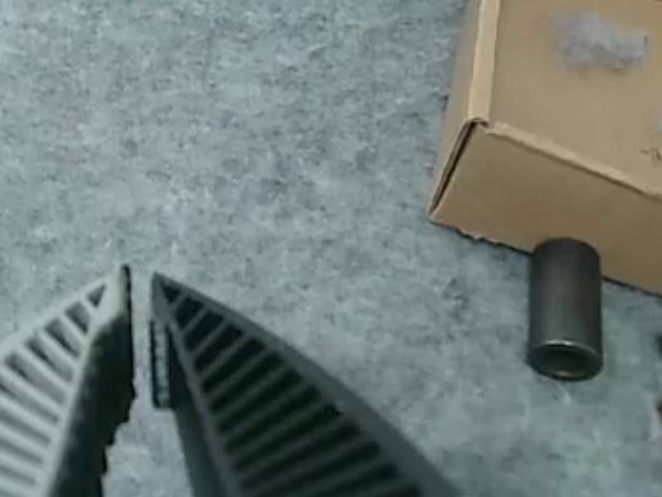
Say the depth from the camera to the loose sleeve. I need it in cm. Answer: 20.9 cm or so.
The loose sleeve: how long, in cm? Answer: 3.5 cm or so.
